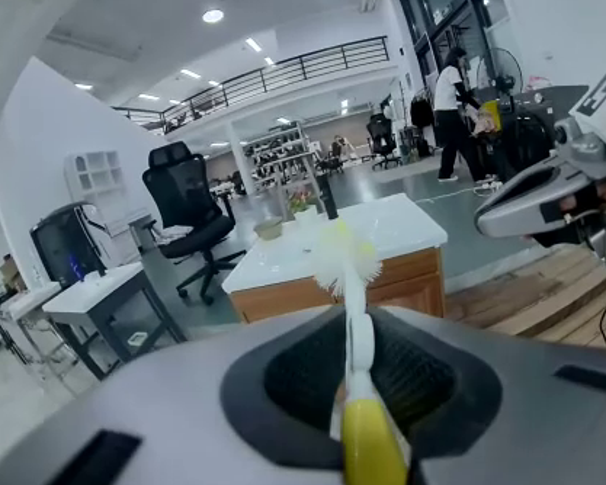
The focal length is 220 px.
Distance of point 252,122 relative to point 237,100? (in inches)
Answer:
30.3in
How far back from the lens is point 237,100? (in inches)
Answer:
213.7in
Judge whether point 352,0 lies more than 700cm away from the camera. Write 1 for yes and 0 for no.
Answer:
0
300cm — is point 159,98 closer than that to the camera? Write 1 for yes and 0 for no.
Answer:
0
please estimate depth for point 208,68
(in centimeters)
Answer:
492.6cm
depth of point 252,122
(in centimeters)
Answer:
568.6cm
